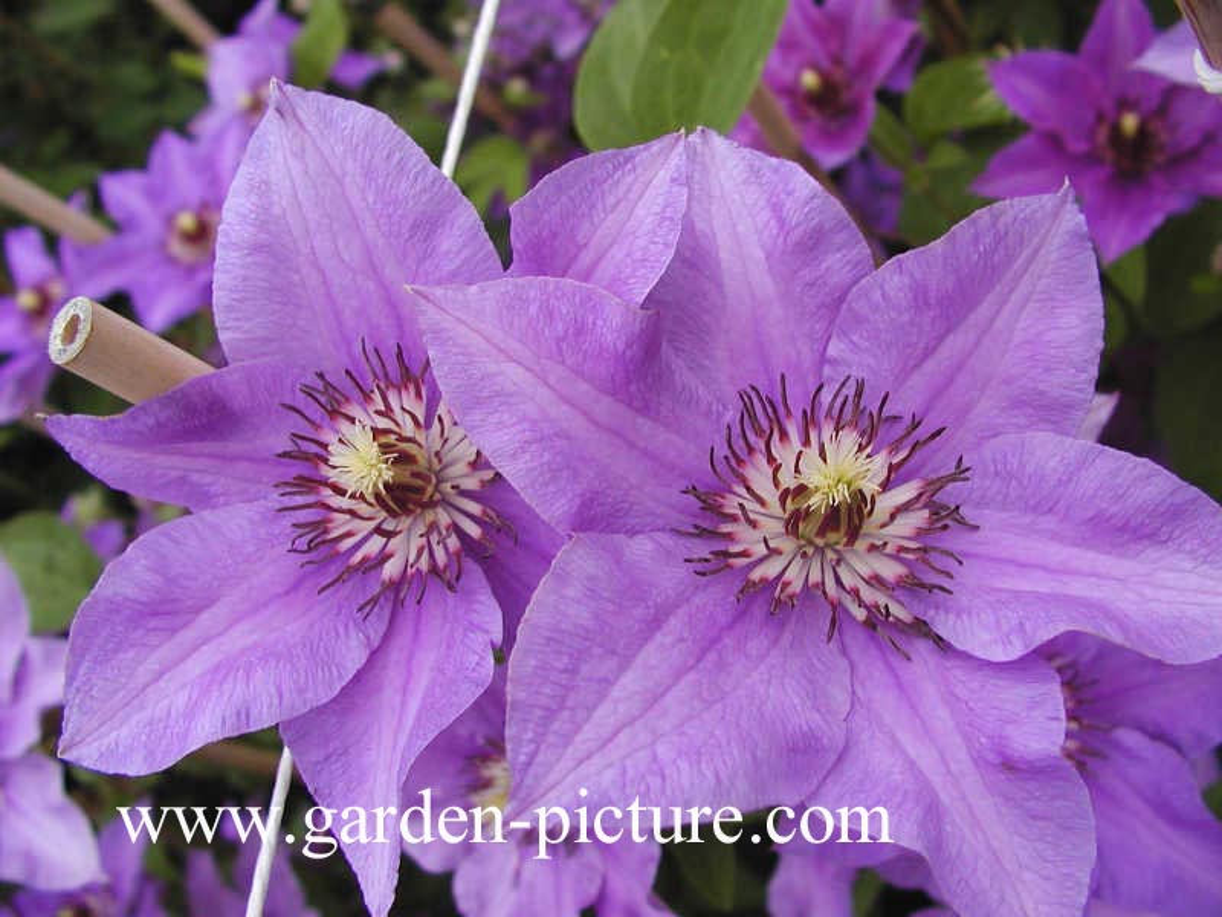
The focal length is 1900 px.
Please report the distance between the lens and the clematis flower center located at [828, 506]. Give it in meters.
0.279
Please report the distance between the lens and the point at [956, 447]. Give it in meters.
0.289
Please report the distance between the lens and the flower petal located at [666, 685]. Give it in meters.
0.272
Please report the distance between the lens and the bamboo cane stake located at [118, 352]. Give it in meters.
0.278
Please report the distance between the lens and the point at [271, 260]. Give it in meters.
0.291
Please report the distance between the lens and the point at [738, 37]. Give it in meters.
0.330
